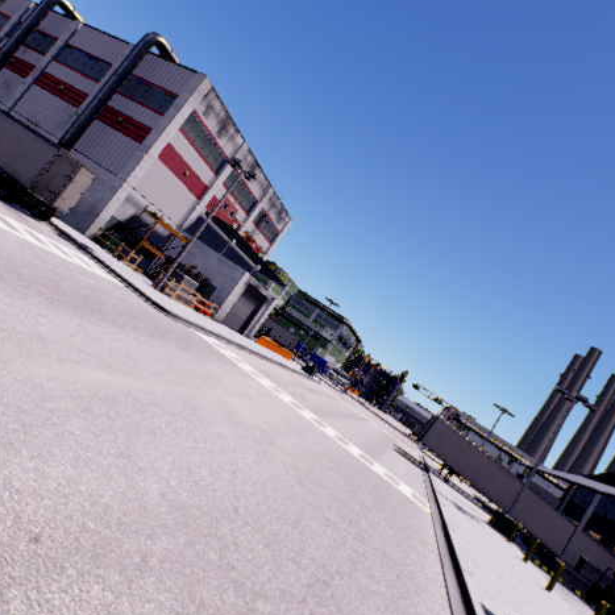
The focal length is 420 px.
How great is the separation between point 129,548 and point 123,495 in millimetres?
835

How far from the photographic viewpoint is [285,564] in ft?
19.9

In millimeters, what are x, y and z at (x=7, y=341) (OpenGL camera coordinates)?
(-4800, -534, -6572)

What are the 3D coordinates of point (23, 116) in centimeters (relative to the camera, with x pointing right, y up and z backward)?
(-2425, 1629, -3404)

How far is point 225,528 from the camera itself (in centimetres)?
586

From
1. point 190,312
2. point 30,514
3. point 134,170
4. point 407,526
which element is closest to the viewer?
point 30,514

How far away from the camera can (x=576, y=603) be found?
2087cm

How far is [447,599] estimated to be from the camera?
9342 millimetres

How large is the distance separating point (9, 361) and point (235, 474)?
4181 mm

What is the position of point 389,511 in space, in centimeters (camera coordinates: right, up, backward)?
(248, -623, -1345)

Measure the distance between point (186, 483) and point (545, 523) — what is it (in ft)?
121

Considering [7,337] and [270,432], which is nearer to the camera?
[7,337]

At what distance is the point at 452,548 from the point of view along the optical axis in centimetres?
1348

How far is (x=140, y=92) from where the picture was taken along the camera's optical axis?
105 ft

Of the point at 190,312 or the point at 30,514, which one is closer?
the point at 30,514

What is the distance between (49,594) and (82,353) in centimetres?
585

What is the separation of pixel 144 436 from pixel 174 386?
3.80 m

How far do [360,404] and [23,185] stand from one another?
66.9 m

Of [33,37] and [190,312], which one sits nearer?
[190,312]

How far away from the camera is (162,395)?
924 centimetres

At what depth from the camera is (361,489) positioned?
13796 mm

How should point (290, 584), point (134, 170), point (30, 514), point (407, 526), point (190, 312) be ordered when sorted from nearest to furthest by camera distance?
1. point (30, 514)
2. point (290, 584)
3. point (407, 526)
4. point (190, 312)
5. point (134, 170)

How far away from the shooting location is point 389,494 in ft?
52.8
